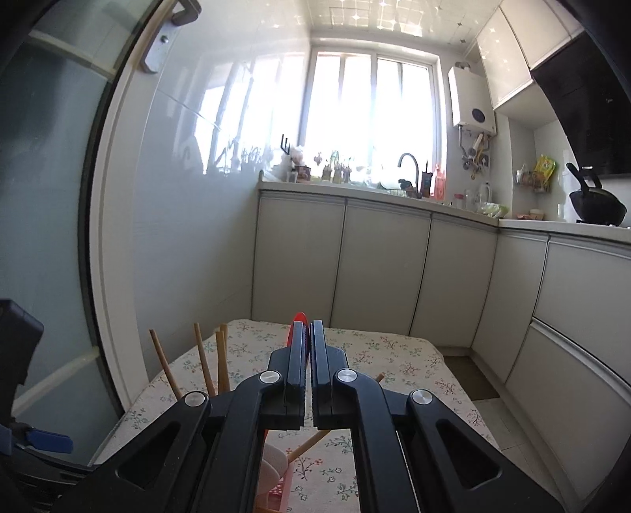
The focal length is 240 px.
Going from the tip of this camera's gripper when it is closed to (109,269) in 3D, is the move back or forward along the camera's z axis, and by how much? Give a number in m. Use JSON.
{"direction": "forward", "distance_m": 0.107}

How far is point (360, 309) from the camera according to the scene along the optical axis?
1.121 metres

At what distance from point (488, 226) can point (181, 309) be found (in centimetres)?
134.3

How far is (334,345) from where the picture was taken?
602 millimetres

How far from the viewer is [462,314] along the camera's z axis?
3.439ft

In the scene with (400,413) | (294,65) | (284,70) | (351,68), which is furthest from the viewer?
(351,68)

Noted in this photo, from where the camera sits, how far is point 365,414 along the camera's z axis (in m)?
0.060

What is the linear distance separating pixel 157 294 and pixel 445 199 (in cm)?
172.8

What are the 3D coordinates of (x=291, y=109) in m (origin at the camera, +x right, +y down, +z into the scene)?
(-0.109, -1.031, 1.349)

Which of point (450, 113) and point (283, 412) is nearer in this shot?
point (283, 412)

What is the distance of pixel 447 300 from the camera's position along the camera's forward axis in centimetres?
104.9

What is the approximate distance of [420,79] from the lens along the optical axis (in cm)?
141.5

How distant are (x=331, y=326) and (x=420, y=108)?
1760 mm

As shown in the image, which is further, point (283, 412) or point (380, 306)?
point (380, 306)

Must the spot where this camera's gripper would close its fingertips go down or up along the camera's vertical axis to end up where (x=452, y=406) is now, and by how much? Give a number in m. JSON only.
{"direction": "down", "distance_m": 0.245}

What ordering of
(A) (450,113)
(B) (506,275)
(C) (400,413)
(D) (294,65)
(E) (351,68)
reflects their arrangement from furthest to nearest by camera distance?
(E) (351,68), (A) (450,113), (D) (294,65), (B) (506,275), (C) (400,413)

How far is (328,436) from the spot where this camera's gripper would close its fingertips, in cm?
29.1

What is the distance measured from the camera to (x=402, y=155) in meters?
1.243

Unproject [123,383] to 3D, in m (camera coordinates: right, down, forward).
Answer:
(-0.279, 0.176, 0.254)

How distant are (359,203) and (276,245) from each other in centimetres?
43.0

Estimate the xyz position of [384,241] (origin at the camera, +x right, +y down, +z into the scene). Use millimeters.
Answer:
(343, -112, 1051)

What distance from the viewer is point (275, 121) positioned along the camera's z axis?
1109 mm

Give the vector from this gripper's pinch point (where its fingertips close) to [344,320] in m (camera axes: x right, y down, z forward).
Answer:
(0.176, 0.222, 1.012)

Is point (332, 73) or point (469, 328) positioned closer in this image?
point (469, 328)

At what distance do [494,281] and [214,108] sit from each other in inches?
54.74

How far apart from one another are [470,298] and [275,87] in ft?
4.825

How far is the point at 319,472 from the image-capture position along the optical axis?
0.237 metres
